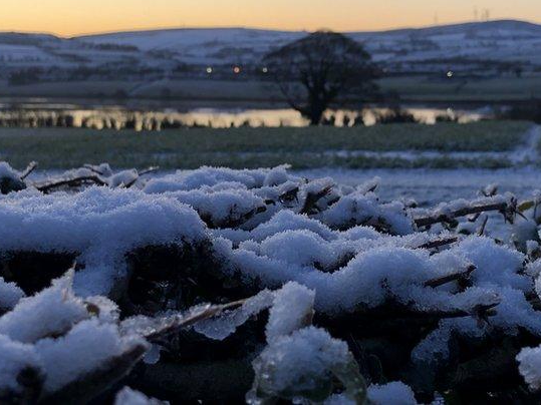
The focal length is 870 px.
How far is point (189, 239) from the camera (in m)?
0.427
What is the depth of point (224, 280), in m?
0.432
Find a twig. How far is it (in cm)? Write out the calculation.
Location: (459, 214)
Opposite edges: (415, 224), (506, 204)
Apparent span = sqrt((506 - 415)^2 + (224 - 204)^2) = 93 px
Real span: about 6.9 cm
Depth = focal length * real span / apparent span = 870 * 6.9 / 93 = 64.5 cm
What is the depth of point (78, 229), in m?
0.429
